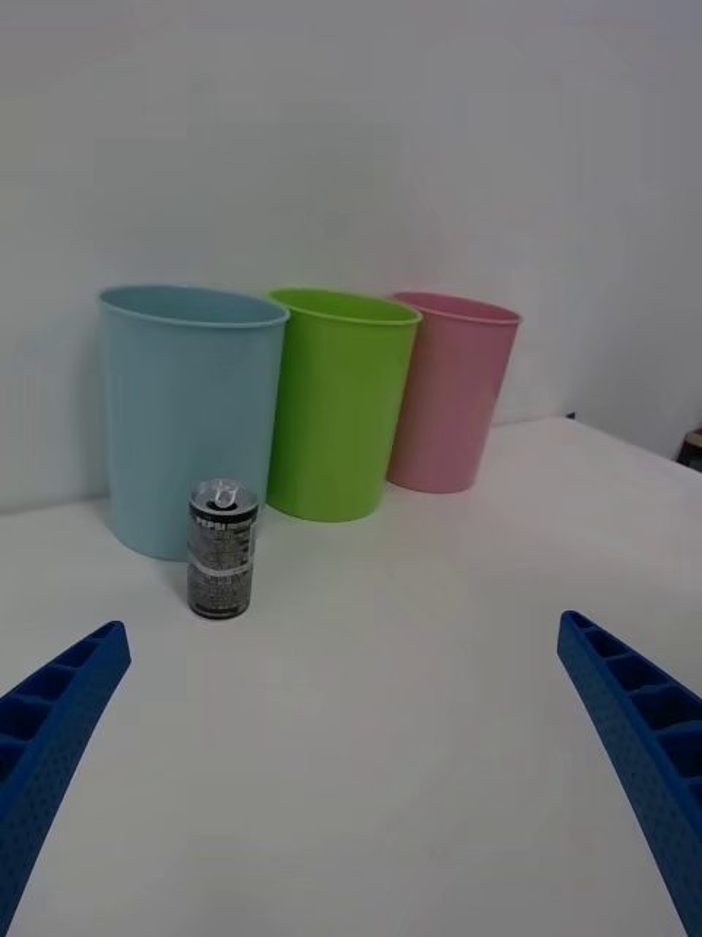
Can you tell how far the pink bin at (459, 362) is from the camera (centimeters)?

roughly 65.7 cm

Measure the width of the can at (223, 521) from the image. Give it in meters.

roughly 0.051 m

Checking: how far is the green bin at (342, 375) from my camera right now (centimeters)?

roughly 56.0 cm

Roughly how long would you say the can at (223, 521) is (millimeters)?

roughly 112 mm

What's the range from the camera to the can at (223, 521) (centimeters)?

roughly 42.4 cm

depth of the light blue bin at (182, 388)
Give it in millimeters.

roughly 460 mm

